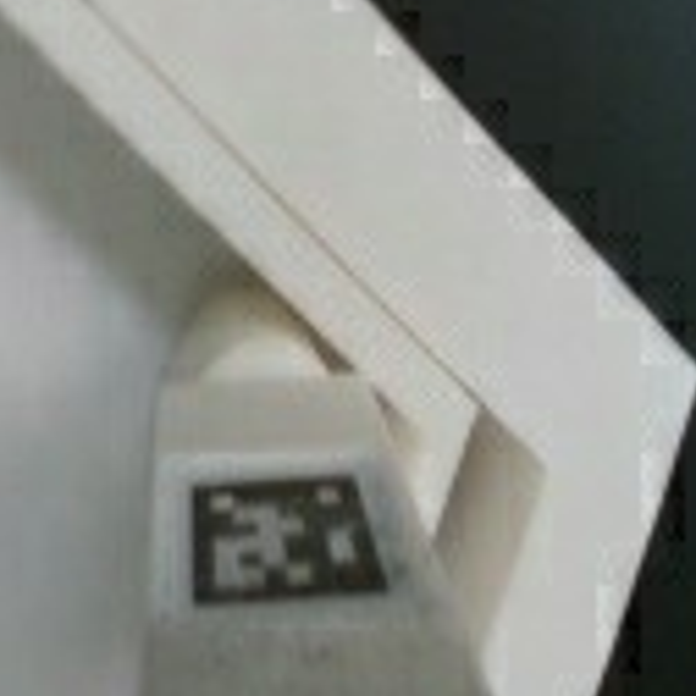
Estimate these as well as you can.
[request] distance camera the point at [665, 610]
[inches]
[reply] 7.4 in
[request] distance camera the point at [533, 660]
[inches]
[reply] 5.9 in
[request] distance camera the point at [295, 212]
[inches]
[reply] 5.1 in
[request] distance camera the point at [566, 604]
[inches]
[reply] 5.9 in
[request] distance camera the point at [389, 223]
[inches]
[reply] 5.2 in
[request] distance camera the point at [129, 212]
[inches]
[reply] 5.9 in
